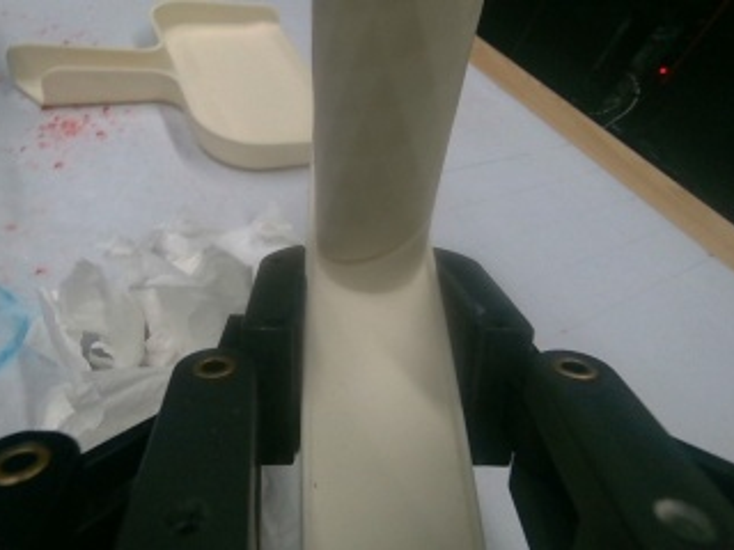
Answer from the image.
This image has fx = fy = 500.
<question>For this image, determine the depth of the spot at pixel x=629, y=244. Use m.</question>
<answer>0.312 m</answer>
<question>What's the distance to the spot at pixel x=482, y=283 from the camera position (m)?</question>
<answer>0.094 m</answer>
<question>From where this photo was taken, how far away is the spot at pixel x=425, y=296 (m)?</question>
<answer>0.094 m</answer>
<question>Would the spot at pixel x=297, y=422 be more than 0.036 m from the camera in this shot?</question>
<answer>yes</answer>
